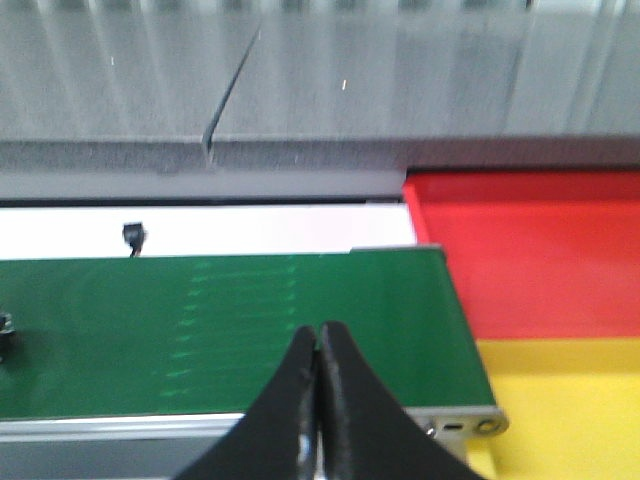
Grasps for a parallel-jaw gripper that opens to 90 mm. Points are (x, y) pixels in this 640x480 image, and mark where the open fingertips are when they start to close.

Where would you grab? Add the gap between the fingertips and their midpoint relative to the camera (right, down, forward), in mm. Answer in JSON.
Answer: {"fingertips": [[104, 243], [163, 232]], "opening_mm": 61, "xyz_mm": [-197, 10, 535]}

